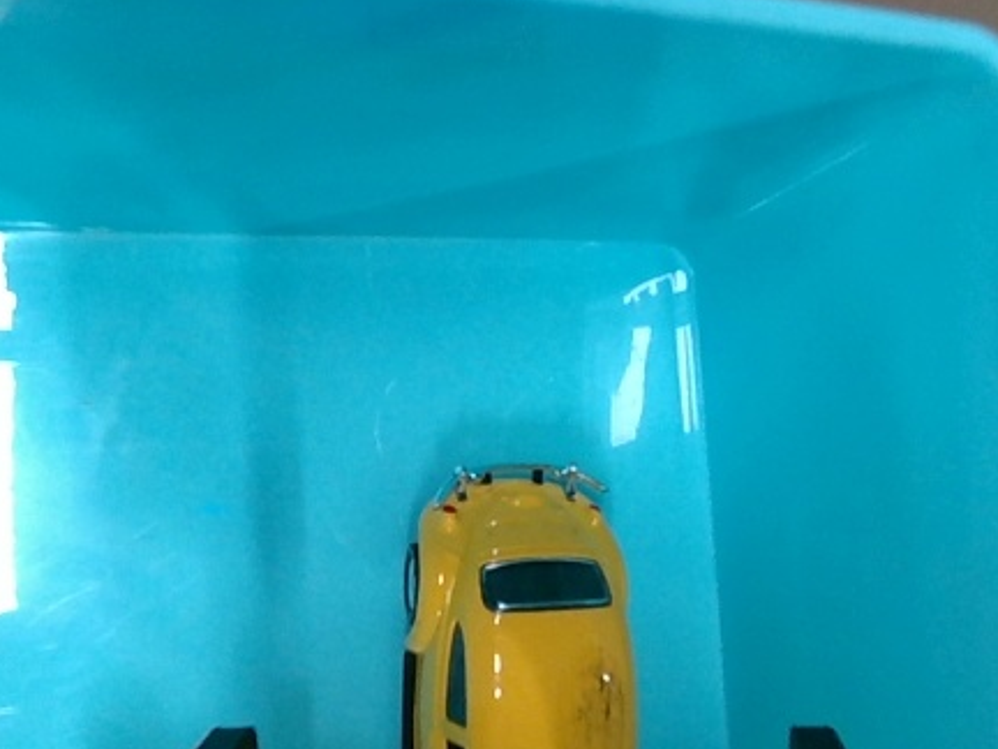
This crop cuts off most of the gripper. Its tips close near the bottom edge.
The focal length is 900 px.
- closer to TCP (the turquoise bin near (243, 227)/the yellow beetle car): the yellow beetle car
